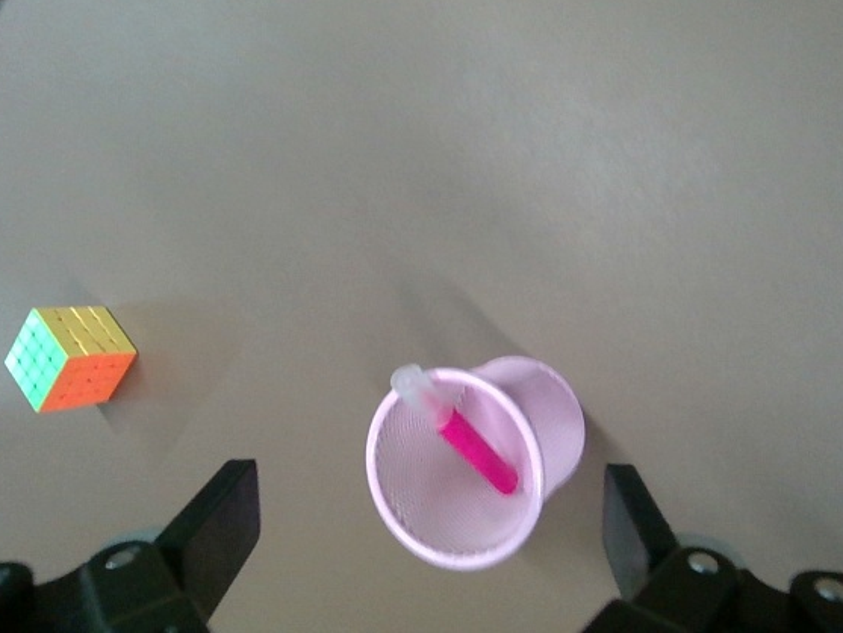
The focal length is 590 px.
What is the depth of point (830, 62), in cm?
28.8
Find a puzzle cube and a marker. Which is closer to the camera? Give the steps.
Puzzle cube: at (68, 358), depth ≈ 44.3 cm
Marker: at (480, 450), depth ≈ 30.7 cm
Depths: 30.7 < 44.3
Closer to the camera: marker
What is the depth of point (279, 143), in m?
0.434
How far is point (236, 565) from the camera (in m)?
0.137
